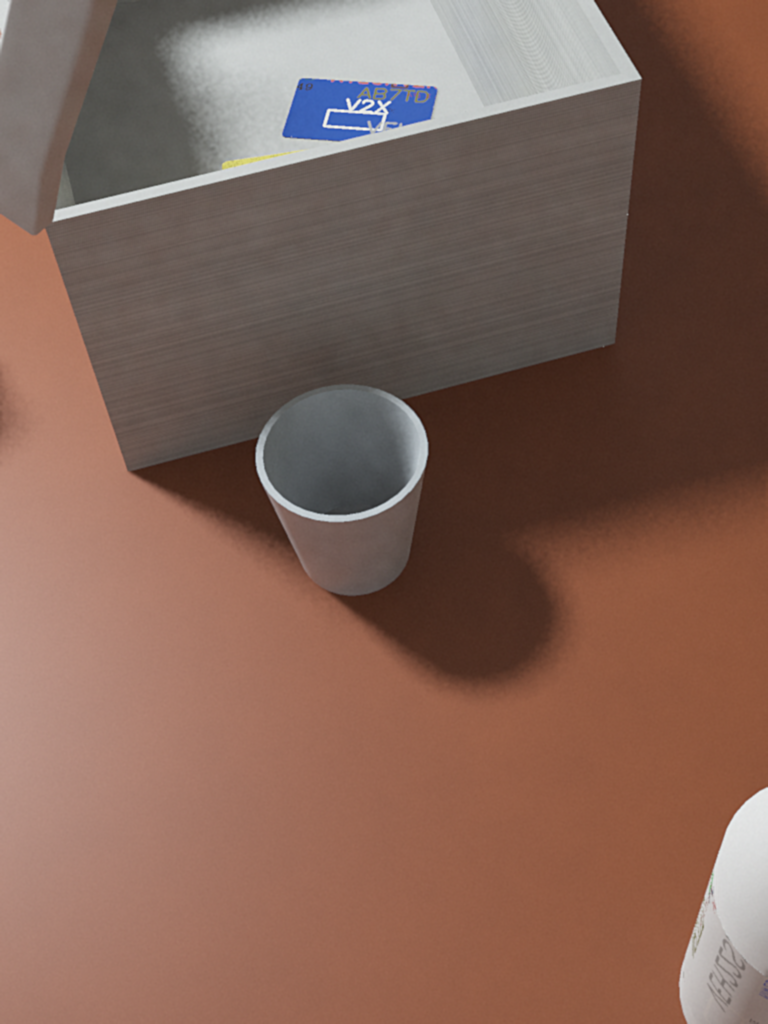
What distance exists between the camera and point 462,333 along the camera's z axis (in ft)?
2.395

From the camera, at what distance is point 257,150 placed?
86.9 centimetres

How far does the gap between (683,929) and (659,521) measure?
0.652ft

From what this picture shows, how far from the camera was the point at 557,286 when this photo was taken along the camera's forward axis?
722mm

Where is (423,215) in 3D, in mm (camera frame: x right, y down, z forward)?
(18, -132, 659)

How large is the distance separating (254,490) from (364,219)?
0.501ft

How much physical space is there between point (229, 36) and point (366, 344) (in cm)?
32.0

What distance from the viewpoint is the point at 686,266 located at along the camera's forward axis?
799 mm

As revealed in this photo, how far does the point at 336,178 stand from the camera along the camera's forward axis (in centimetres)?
62.7

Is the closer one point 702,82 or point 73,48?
point 73,48

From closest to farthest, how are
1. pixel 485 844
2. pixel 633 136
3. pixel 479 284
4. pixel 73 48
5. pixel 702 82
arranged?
pixel 73 48
pixel 485 844
pixel 633 136
pixel 479 284
pixel 702 82

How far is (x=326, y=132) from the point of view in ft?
2.864

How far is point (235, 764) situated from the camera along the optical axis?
64.5cm

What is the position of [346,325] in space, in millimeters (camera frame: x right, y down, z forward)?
(-18, -89, 702)

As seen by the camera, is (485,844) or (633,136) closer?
(485,844)

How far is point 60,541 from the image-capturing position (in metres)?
0.719

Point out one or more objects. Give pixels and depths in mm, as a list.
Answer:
- card (354, 108): 884 mm

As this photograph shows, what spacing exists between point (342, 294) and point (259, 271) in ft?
0.149
